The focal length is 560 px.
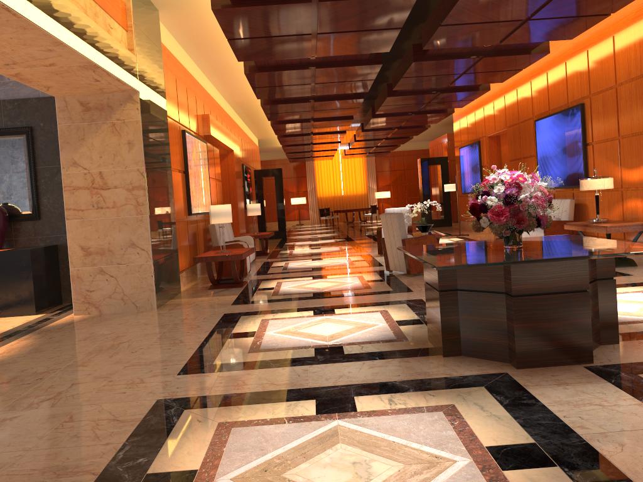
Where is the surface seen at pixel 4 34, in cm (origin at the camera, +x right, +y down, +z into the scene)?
(-256, -149, 450)

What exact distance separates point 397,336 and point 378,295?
2.08 m

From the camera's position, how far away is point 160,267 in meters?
7.29

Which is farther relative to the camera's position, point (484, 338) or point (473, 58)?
point (473, 58)

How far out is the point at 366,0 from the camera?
19.2 ft

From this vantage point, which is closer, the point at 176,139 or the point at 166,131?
the point at 166,131

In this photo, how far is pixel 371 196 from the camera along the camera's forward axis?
31.2m

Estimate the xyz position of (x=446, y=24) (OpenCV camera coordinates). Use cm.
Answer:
(154, -240, 686)

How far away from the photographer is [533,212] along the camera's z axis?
13.5 ft

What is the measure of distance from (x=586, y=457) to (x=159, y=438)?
2.12 meters

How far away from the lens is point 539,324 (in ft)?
12.1

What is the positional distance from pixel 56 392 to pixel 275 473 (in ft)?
7.15

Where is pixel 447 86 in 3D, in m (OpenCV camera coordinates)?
(2.57, -2.71, 11.36)

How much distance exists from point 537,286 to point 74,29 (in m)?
4.47

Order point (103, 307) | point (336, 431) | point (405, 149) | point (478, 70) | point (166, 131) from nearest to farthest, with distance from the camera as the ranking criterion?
point (336, 431)
point (103, 307)
point (166, 131)
point (478, 70)
point (405, 149)

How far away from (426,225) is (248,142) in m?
11.7

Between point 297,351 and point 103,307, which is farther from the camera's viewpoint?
point 103,307

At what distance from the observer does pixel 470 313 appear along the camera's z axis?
4029 millimetres

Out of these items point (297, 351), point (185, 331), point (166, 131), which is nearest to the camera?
point (297, 351)

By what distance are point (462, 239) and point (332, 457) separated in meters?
12.0

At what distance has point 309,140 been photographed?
18546 millimetres

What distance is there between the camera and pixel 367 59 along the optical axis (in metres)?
8.69

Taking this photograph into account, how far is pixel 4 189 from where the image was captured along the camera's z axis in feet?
26.0
